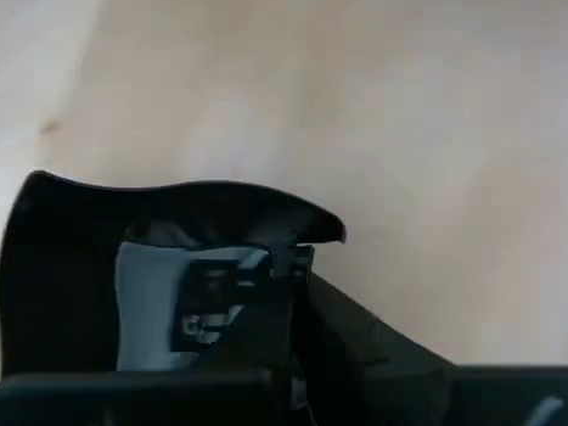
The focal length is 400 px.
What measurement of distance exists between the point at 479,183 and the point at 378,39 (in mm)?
57

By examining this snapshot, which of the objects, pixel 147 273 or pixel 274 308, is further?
pixel 147 273

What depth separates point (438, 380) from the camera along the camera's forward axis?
0.038 metres

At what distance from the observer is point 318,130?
0.431ft

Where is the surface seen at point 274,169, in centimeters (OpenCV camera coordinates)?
(-0.3, -1.4, 13.0)

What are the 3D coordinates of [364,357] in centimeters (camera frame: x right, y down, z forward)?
(1.2, 2.2, 6.2)

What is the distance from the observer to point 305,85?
0.132m

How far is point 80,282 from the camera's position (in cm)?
12.3

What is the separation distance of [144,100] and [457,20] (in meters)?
0.107

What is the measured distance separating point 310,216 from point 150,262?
53mm

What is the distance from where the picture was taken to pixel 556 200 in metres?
0.132

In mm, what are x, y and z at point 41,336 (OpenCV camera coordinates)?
(-79, 40, 122)

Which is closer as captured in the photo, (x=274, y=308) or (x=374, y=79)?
(x=274, y=308)

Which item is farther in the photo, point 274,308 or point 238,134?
point 238,134

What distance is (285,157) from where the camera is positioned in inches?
5.14

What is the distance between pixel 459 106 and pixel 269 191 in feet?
0.223

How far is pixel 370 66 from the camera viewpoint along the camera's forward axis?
0.133 metres

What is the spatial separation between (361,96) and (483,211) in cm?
5.4

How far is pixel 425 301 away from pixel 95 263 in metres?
0.107

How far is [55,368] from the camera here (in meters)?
0.120

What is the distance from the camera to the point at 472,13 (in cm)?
13.4
